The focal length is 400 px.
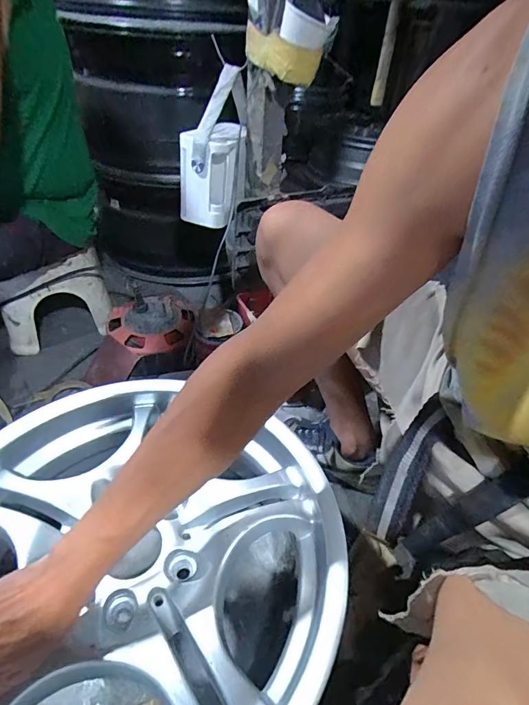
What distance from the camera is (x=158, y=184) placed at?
3.055ft

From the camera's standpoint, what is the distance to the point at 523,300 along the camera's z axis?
0.776 ft

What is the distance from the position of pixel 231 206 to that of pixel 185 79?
0.899 ft

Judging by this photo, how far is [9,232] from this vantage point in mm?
680

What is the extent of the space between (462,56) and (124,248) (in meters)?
0.995

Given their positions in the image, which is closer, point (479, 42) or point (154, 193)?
point (479, 42)

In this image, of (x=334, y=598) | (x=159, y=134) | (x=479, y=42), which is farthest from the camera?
(x=159, y=134)

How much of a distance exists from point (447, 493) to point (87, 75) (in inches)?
37.67

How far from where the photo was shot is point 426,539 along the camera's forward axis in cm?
40.4

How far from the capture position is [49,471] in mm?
553

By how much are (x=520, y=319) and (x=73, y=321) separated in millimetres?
951

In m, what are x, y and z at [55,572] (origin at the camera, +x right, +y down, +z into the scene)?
(-0.176, 0.186, 0.339)

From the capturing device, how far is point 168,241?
3.530ft

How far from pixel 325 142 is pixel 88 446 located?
1424 mm

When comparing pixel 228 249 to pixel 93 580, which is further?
pixel 228 249

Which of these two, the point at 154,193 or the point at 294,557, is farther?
the point at 154,193

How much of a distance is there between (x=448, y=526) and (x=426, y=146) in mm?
342

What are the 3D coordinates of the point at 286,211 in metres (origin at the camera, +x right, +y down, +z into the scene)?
(0.028, -0.183, 0.521)

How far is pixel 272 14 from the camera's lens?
1.989ft

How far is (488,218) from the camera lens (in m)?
0.201

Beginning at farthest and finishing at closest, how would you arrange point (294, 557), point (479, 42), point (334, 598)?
point (294, 557) → point (334, 598) → point (479, 42)

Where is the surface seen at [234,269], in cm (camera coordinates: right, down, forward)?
(-6.3, -17.6, 84.9)

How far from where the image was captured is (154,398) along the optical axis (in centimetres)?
59.7
